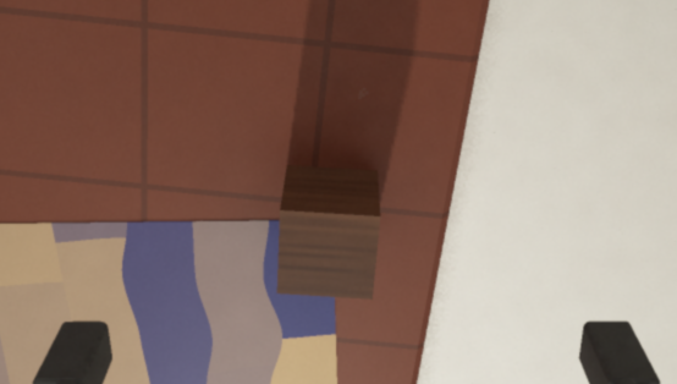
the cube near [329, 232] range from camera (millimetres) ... 184
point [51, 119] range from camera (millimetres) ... 196
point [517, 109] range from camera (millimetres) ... 896
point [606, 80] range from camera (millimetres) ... 879
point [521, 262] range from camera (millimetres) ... 988
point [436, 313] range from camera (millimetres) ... 1025
